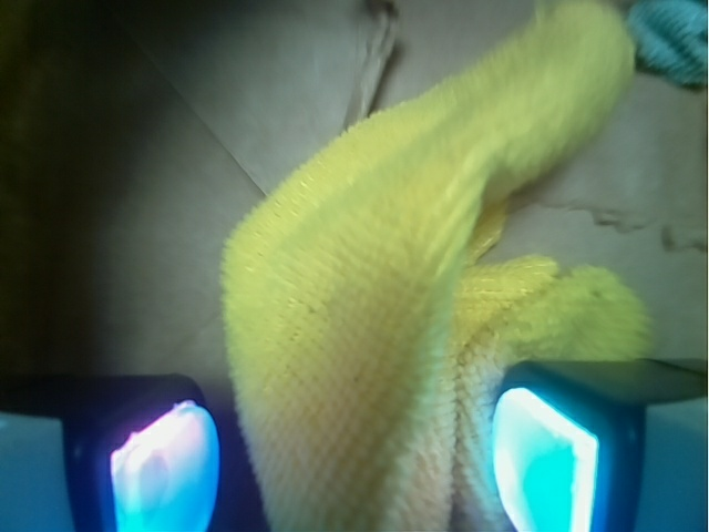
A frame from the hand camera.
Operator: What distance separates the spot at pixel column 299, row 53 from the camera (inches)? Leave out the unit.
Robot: 3.6
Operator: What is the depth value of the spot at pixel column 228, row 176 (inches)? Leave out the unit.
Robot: 3.7
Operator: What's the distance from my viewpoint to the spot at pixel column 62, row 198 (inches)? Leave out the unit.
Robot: 3.8
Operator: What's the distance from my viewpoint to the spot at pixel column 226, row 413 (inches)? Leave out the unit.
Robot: 3.5
